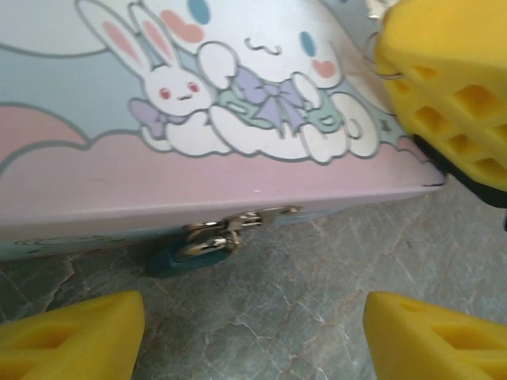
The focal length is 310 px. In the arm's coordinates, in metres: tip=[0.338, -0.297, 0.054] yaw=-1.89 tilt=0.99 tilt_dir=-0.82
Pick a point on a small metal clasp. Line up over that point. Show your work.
Small metal clasp: at (265, 214)
Where the gripper would land: (195, 308)
Gap right in the image ≈ -0.011 m, ignoring height (the point only appears right of the landing spot because of the viewpoint)
Gap up in the image ≈ 0.022 m
Image right, in the arm's axes = (cos(yaw), sin(yaw)) = (cos(-1.89), sin(-1.89)) = (-0.314, -0.949)
Image up, in the arm's axes = (-sin(yaw), cos(yaw)) = (0.949, -0.314)
Move = gap right × image right + gap up × image up = -0.011 × (-0.314, -0.949) + 0.022 × (0.949, -0.314) = (0.024, 0.004) m
Goal = tip + move = (0.338, -0.297) + (0.024, 0.004) = (0.362, -0.293) m
Length of the move = √(0.024² + 0.004²) = 0.024 m
Lined up before the move (within 0.02 m)? 0.024 ≥ 0.02, so no
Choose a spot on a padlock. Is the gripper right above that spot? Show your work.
Padlock: at (207, 244)
Where the gripper would land: (195, 308)
Gap right in the image ≈ -0.017 m, ignoring height (the point only appears right of the landing spot because of the viewpoint)
Gap up in the image ≈ 0.016 m
Image right, in the arm's axes = (cos(yaw), sin(yaw)) = (cos(-1.89), sin(-1.89)) = (-0.314, -0.949)
Image up, in the arm's axes = (-sin(yaw), cos(yaw)) = (0.949, -0.314)
Move = gap right × image right + gap up × image up = -0.017 × (-0.314, -0.949) + 0.016 × (0.949, -0.314) = (0.021, 0.011) m
Goal = tip + move = (0.338, -0.297) + (0.021, 0.011) = (0.359, -0.286) m
Length of the move = √(0.021² + 0.011²) = 0.024 m
Lined up (within 0.02 m)? 0.024 ≥ 0.02, so no
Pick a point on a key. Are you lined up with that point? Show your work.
Key: at (171, 263)
Where the gripper would land: (195, 308)
Gap right in the image ≈ -0.020 m
Gap up in the image ≈ 0.013 m
Image right, in the arm's axes = (cos(yaw), sin(yaw)) = (cos(-1.89), sin(-1.89)) = (-0.314, -0.949)
Image up, in the arm's axes = (-sin(yaw), cos(yaw)) = (0.949, -0.314)
Move = gap right × image right + gap up × image up = -0.020 × (-0.314, -0.949) + 0.013 × (0.949, -0.314) = (0.019, 0.015) m
Goal = tip + move = (0.338, -0.297) + (0.019, 0.015) = (0.357, -0.282) m
Length of the move = √(0.019² + 0.015²) = 0.024 m
Lined up (within 0.02 m)? 0.024 ≥ 0.02, so no
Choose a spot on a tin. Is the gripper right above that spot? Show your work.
Tin: at (119, 181)
Where the gripper would land: (195, 308)
Gap right in the image ≈ -0.048 m
Gap up in the image ≈ 0.018 m
Image right, in the arm's axes = (cos(yaw), sin(yaw)) = (cos(-1.89), sin(-1.89)) = (-0.314, -0.949)
Image up, in the arm's axes = (-sin(yaw), cos(yaw)) = (0.949, -0.314)
Move = gap right × image right + gap up × image up = -0.048 × (-0.314, -0.949) + 0.018 × (0.949, -0.314) = (0.032, 0.040) m
Goal = tip + move = (0.338, -0.297) + (0.032, 0.040) = (0.370, -0.257) m
Length of the move = √(0.032² + 0.040²) = 0.051 m
Lined up (within 0.02 m)? 0.051 ≥ 0.02, so no
